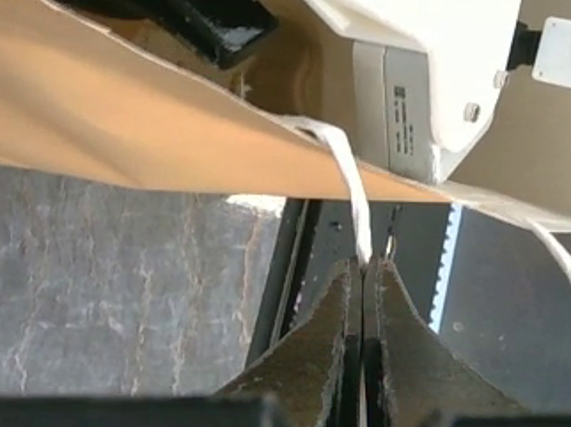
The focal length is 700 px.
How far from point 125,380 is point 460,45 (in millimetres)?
297

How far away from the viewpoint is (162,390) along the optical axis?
1.339 ft

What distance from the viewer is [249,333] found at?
438 millimetres

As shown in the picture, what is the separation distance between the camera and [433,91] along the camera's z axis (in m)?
0.168

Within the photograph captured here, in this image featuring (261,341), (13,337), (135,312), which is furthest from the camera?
(261,341)

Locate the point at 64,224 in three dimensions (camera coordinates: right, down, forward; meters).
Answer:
(-0.115, 0.005, 0.384)

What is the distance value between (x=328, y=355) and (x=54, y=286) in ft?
1.023

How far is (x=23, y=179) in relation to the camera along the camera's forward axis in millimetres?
374

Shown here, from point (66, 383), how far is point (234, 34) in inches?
10.43

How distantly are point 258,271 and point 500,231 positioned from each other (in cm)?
22.7

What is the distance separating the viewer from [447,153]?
18.3 centimetres

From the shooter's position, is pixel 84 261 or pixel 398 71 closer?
pixel 398 71

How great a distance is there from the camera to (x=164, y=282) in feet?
1.348

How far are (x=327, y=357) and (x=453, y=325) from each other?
453mm

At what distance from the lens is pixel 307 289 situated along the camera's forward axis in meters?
0.462

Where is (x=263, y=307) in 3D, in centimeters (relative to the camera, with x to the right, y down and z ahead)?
(-1.3, 5.9, 44.4)

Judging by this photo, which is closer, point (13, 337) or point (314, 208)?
point (13, 337)

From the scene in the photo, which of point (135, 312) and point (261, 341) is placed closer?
point (135, 312)

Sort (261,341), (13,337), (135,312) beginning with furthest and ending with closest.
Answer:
(261,341)
(135,312)
(13,337)

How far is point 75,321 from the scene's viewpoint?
15.15 inches

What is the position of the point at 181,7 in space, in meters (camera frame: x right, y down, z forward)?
(-0.025, -0.051, 0.175)

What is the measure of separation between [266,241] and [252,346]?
6.5cm

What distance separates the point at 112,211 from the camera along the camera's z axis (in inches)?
15.63
